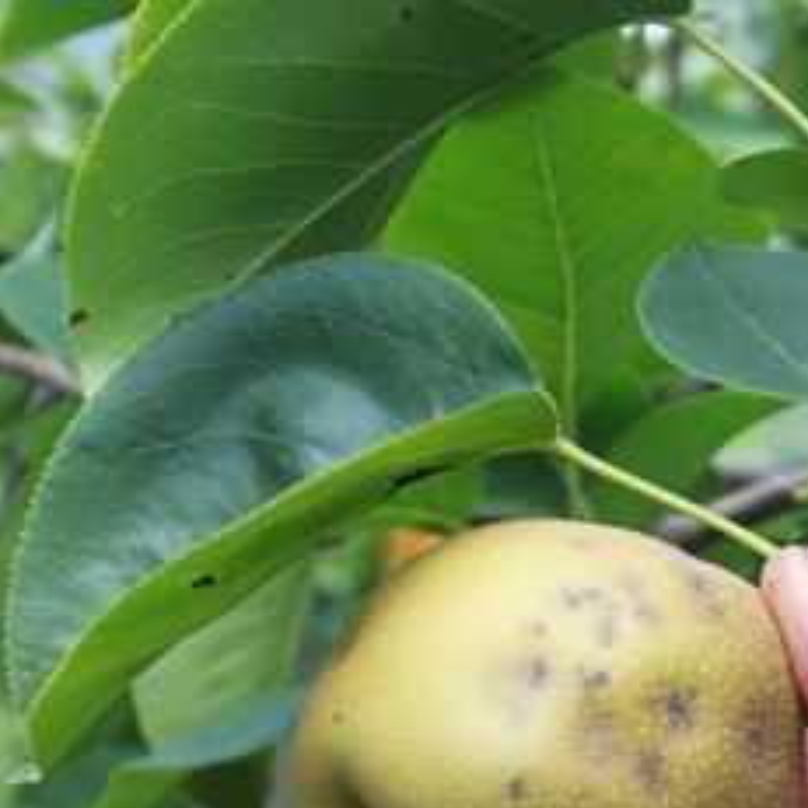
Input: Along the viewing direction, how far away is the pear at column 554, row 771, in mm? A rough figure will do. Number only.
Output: 640
